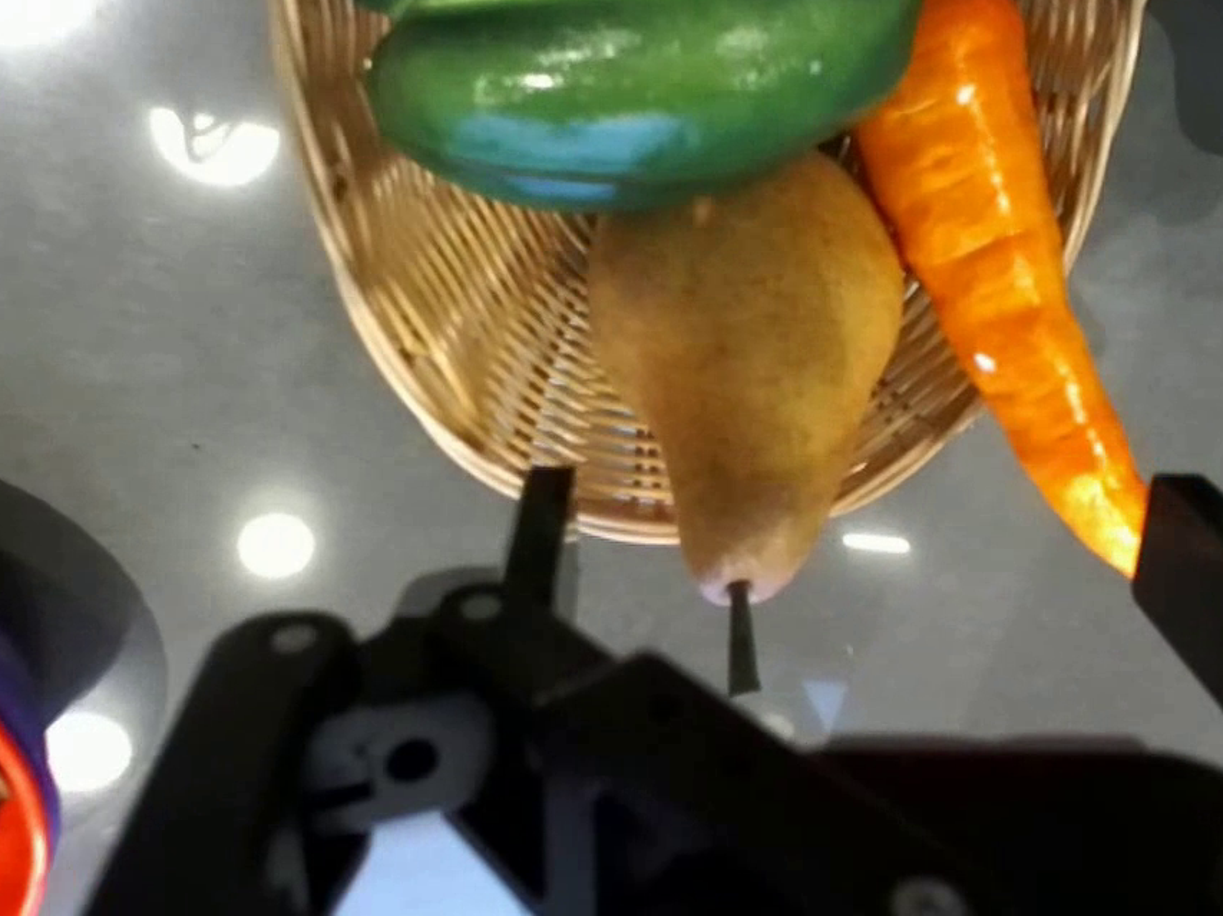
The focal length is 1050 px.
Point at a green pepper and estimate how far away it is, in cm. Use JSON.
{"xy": [653, 29], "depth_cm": 14.8}
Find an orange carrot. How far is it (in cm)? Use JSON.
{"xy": [947, 139], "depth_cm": 19.1}
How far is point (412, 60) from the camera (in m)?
0.158
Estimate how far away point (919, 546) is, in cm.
33.2
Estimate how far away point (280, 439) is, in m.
0.264
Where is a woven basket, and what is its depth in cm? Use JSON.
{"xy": [462, 268], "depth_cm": 22.3}
